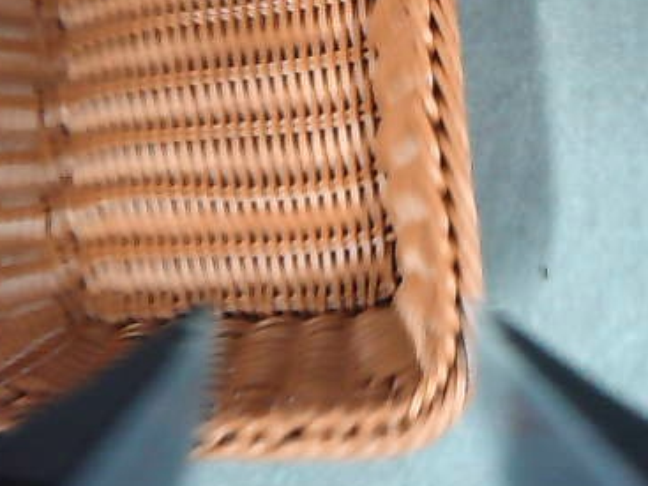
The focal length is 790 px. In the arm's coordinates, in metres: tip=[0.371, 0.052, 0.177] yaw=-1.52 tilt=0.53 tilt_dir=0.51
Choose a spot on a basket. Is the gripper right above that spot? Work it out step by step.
Basket: at (184, 83)
Spot straight below the gripper: (433, 290)
Gap right in the image ≈ -0.103 m
Gap up in the image ≈ 0.072 m
Image right, in the arm's axes = (cos(yaw), sin(yaw)) = (cos(-1.52), sin(-1.52)) = (0.051, -0.999)
Image up, in the arm's axes = (-sin(yaw), cos(yaw)) = (0.999, 0.051)
Move = gap right × image right + gap up × image up = -0.103 × (0.051, -0.999) + 0.072 × (0.999, 0.051) = (0.067, 0.107) m
Target = tip + move = (0.371, 0.052) + (0.067, 0.107) = (0.438, 0.159) m
Distance to move = √(0.067² + 0.107²) = 0.126 m
Lined up (within 0.02 m)? 0.126 ≥ 0.02, so no
